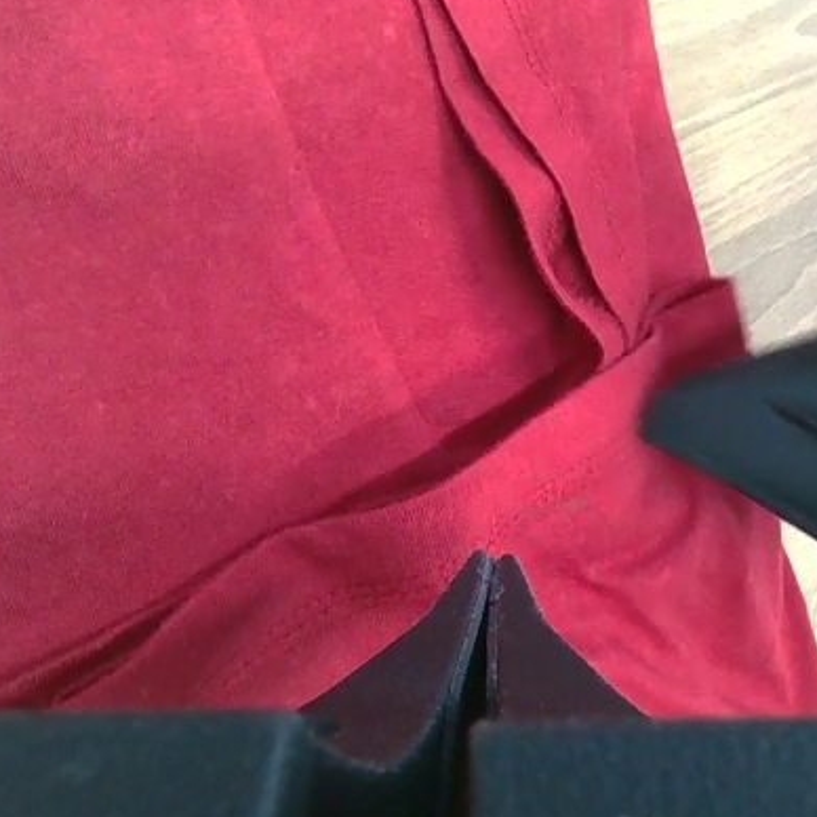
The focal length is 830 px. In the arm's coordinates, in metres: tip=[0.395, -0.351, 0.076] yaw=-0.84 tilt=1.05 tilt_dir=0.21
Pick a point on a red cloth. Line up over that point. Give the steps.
Red cloth: pixel (279, 287)
Going straight down, the gripper lands at: (377, 551)
Offset right in the picture ≈ -0.019 m
Offset up in the picture ≈ 0.056 m
Picture right, in the arm's axes = (cos(yaw), sin(yaw)) = (cos(-0.84), sin(-0.84)) = (0.667, -0.745)
Picture up, in the arm's axes = (-sin(yaw), cos(yaw)) = (0.745, 0.667)
Move = offset right × picture right + offset up × picture up = -0.019 × (0.667, -0.745) + 0.056 × (0.745, 0.667) = (0.029, 0.052) m
Goal = tip + move = (0.395, -0.351) + (0.029, 0.052) = (0.424, -0.299) m
Length of the move = √(0.029² + 0.052²) = 0.060 m
Lined up before moving (within 0.02 m)? 0.060 ≥ 0.02, so no
